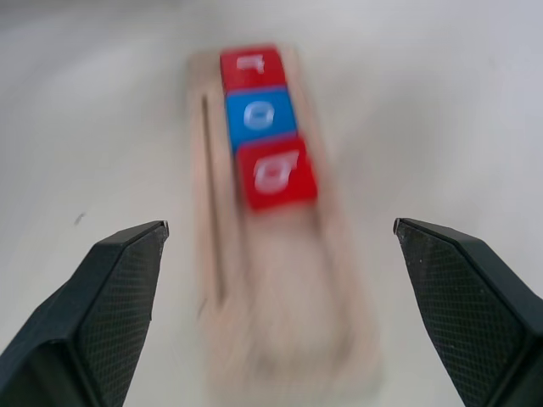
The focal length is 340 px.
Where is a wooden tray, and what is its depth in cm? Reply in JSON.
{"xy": [285, 317], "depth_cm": 13.5}
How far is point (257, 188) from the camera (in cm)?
14.9
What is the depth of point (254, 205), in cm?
15.0
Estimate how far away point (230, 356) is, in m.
0.13
